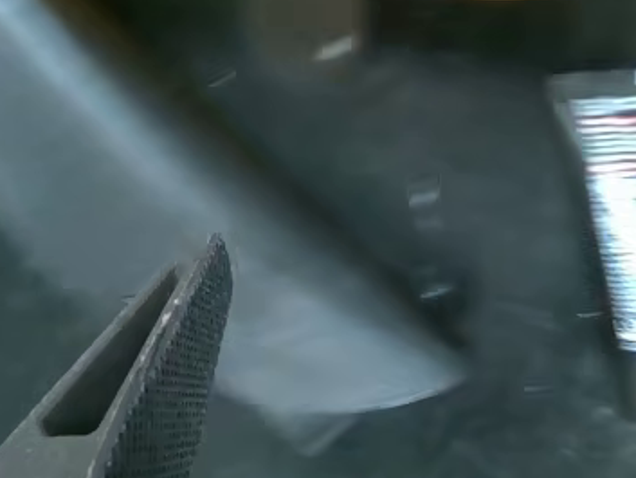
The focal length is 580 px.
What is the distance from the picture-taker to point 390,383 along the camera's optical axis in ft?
0.59

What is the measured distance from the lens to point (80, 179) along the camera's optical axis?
0.536 ft

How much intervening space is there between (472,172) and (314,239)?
6.7 cm

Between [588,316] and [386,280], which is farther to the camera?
[588,316]

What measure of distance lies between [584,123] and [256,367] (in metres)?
0.14

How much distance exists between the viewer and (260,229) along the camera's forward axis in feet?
0.54

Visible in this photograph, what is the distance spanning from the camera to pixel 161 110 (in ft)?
0.53

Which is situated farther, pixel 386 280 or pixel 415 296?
pixel 415 296

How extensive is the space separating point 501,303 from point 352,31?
0.11 metres

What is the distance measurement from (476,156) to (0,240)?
0.517 ft

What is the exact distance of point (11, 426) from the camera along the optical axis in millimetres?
208

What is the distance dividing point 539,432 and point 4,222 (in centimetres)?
20.8

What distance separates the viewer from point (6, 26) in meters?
0.15

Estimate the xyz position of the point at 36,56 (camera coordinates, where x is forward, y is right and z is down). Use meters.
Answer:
(0.154, -0.067, -0.044)

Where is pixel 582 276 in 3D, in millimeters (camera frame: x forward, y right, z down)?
(216, 104, 15)

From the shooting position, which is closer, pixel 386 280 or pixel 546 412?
pixel 386 280

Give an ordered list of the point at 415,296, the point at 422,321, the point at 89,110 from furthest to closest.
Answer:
the point at 415,296 > the point at 422,321 > the point at 89,110

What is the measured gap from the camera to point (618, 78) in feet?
0.66

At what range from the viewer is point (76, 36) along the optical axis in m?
0.16

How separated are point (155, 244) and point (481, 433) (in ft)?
0.48

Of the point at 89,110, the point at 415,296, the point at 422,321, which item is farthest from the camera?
the point at 415,296

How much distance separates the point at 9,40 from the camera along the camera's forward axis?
0.15m

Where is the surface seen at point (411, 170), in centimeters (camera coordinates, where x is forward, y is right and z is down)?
(20.2, 3.3, -2.4)
